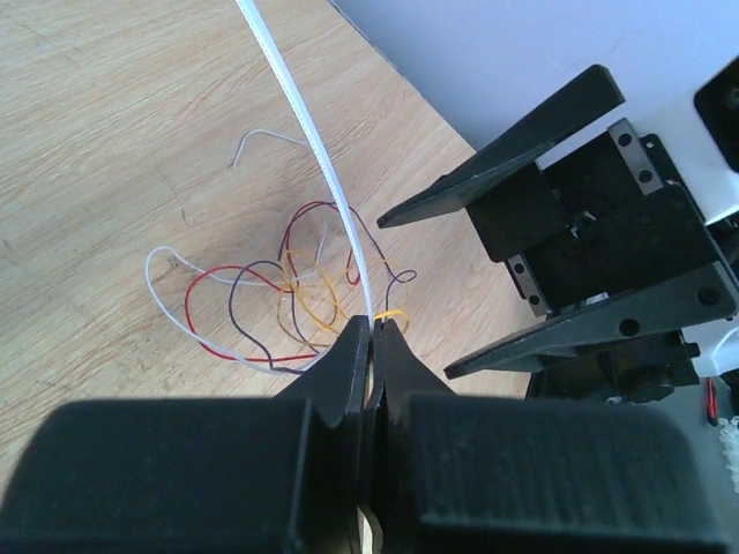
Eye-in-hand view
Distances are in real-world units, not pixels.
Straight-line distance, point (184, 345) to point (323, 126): 29.7 centimetres.
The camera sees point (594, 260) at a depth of 23.1 centimetres.
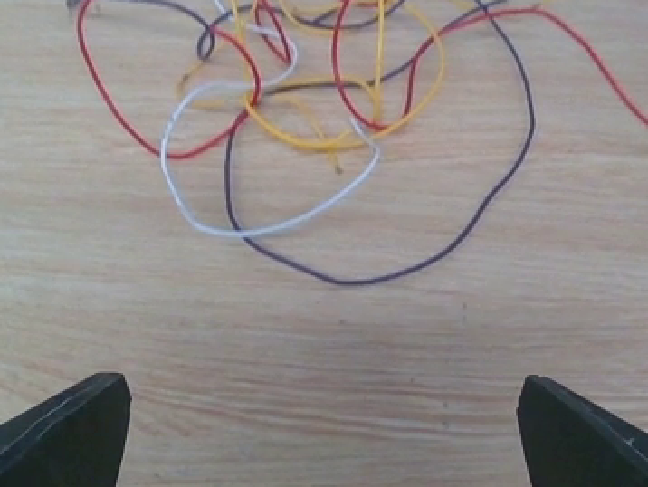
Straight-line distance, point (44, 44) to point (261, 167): 12.3 centimetres.
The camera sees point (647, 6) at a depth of 38.9 centimetres.
